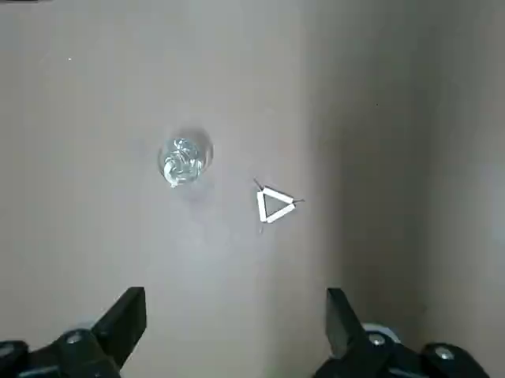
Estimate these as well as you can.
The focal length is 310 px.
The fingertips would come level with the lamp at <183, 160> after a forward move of 36.4cm.
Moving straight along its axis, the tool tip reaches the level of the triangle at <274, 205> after 40.6cm.
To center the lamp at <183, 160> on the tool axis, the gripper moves 11.5cm left and 6.0cm up.
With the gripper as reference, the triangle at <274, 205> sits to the right.
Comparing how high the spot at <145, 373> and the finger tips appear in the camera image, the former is lower.
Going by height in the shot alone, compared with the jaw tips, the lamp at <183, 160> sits higher.
